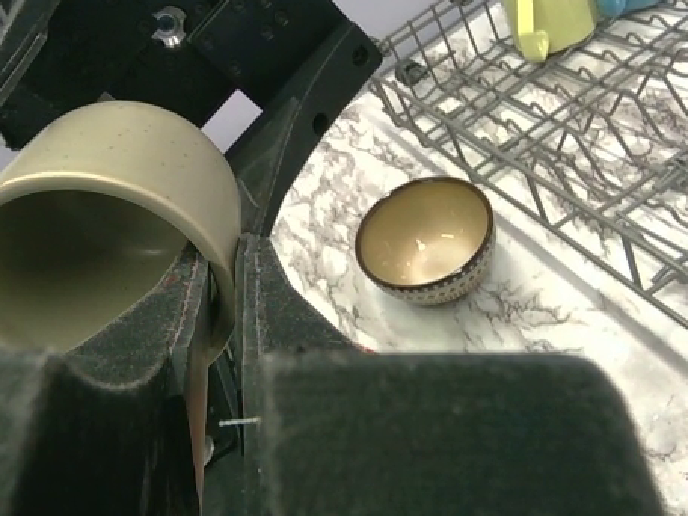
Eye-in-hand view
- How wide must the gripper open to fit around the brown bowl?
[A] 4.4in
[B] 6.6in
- A
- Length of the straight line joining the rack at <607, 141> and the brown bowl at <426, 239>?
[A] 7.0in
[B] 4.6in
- A
